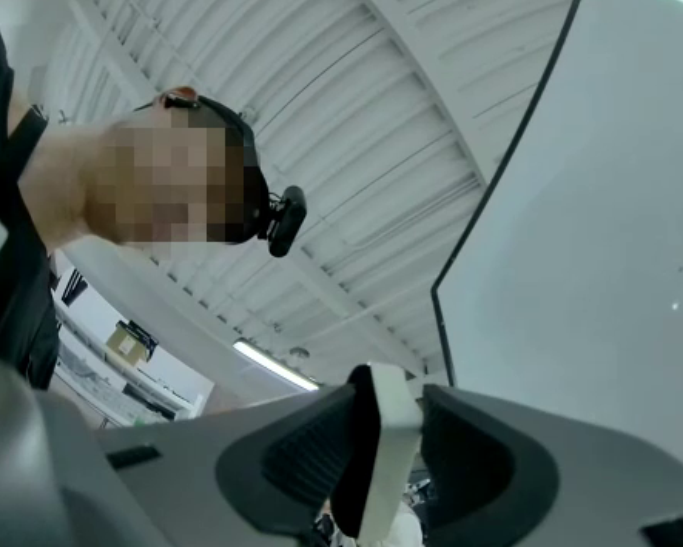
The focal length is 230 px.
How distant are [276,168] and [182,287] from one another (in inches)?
78.52

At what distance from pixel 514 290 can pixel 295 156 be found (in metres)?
1.657

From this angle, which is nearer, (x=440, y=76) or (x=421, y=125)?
(x=440, y=76)

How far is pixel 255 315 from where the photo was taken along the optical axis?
268.4 cm

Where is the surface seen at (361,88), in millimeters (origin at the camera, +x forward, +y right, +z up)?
(1208, 81, 1144)

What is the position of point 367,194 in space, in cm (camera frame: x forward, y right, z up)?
(162.2, 17.8, 57.0)

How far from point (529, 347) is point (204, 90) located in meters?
2.168

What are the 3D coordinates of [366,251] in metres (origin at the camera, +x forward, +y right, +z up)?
(1.918, 0.201, 0.180)

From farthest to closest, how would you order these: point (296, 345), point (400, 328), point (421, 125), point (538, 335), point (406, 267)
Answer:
point (296, 345) → point (400, 328) → point (406, 267) → point (421, 125) → point (538, 335)

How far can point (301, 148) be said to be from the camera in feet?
4.945

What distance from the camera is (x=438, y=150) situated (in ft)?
4.376

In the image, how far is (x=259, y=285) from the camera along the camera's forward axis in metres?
2.367

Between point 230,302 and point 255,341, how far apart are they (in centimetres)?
70.0

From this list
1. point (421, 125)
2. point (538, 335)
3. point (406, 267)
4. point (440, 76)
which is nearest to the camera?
point (538, 335)

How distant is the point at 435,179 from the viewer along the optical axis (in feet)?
4.770

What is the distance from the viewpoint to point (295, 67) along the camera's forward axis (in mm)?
1185

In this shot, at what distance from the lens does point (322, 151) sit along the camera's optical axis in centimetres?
149.5

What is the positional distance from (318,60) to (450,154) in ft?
3.451

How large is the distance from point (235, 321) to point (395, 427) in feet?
10.203

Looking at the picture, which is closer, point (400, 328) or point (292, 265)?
point (292, 265)

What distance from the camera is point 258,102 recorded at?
4.449 ft

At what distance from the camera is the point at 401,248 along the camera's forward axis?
1.835 meters
